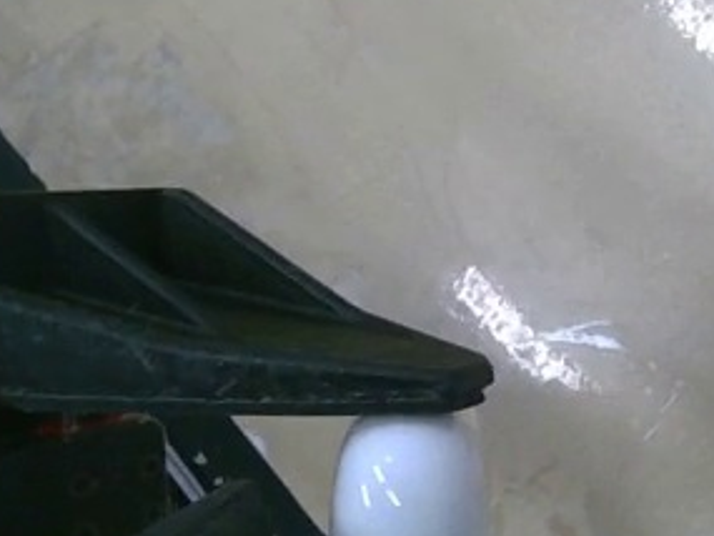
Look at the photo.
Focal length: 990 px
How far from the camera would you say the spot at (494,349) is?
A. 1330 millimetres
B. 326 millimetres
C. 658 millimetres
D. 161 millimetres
B.
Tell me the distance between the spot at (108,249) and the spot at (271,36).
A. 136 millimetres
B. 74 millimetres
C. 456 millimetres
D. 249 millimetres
D.
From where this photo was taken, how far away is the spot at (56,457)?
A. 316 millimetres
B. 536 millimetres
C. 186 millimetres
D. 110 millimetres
C.
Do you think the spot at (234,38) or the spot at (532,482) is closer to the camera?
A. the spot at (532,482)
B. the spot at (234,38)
A.
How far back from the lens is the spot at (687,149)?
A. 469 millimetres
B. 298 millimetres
B.
